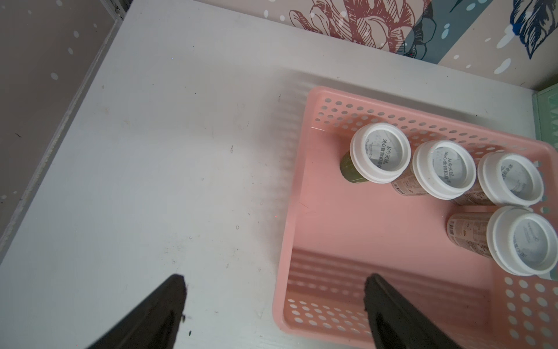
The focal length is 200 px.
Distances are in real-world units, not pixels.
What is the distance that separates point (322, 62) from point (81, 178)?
41.7 centimetres

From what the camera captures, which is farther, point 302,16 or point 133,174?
point 302,16

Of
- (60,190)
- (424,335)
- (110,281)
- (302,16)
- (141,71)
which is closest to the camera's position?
(424,335)

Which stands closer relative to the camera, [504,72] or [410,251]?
[410,251]

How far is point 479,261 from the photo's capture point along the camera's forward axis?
29.5 cm

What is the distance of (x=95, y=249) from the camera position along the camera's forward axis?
0.255 m

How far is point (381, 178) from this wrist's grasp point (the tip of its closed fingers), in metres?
0.195

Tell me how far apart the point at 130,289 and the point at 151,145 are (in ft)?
0.601

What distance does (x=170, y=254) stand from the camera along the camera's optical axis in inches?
10.30

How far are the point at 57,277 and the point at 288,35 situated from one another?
19.11 inches

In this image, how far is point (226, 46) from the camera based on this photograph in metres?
0.351

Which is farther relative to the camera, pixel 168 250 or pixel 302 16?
pixel 302 16

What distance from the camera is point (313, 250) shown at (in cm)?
27.6

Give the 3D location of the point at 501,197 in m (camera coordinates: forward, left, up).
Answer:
(0.243, -0.281, -0.031)

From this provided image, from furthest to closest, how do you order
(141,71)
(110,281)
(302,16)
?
1. (302,16)
2. (141,71)
3. (110,281)

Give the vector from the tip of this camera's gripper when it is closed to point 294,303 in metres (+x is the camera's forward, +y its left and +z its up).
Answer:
(0.139, -0.022, -0.099)

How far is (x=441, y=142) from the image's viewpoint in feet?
0.806

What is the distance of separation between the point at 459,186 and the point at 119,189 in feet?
1.458

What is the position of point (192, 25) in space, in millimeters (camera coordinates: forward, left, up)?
(356, 152, 247)

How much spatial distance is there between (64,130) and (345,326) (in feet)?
1.670

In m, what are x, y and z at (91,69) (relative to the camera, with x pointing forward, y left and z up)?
(0.367, 0.346, 0.177)

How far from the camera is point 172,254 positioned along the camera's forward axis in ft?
0.859

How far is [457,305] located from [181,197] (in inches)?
16.45

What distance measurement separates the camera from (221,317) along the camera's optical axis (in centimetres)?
25.0

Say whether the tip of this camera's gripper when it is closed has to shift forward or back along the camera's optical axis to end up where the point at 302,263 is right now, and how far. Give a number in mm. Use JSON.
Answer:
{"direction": "forward", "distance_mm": 175}

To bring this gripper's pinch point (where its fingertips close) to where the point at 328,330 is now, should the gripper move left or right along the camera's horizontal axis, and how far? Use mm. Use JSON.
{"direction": "right", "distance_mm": 51}

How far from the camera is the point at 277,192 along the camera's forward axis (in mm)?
294
